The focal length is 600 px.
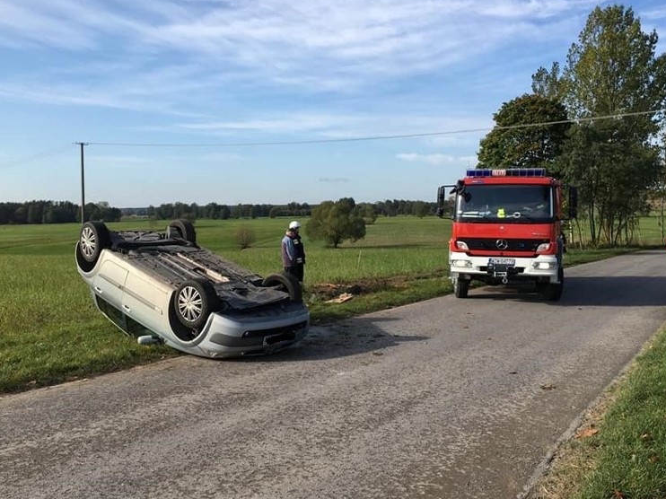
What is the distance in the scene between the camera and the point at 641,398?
534cm

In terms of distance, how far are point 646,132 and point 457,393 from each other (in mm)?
36573

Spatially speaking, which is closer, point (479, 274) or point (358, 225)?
point (479, 274)

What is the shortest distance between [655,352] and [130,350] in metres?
6.42

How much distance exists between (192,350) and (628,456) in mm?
4838

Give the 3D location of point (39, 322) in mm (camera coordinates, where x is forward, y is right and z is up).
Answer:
(10763, -5181, -1293)

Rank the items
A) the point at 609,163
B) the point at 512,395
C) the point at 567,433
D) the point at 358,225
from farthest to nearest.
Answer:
the point at 358,225
the point at 609,163
the point at 512,395
the point at 567,433

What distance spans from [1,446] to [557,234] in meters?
10.9

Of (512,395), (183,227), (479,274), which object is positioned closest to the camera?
(512,395)

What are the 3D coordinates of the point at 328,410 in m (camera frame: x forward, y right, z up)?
(5.36, -0.04, -1.42)

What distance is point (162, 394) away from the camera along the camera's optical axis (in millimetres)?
5817

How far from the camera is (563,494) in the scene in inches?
145

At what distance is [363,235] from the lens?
233 ft

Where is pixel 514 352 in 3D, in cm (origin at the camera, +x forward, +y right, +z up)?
(784, 236, -133)

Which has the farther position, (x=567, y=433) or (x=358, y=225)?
(x=358, y=225)

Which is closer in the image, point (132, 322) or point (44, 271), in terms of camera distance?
point (132, 322)

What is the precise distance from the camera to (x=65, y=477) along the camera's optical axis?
394cm

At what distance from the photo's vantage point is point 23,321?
426 inches

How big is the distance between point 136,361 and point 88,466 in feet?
10.3

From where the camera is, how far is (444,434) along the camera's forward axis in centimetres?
480

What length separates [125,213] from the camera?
65.3 metres

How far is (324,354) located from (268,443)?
3.08 metres

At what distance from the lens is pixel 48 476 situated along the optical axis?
395cm
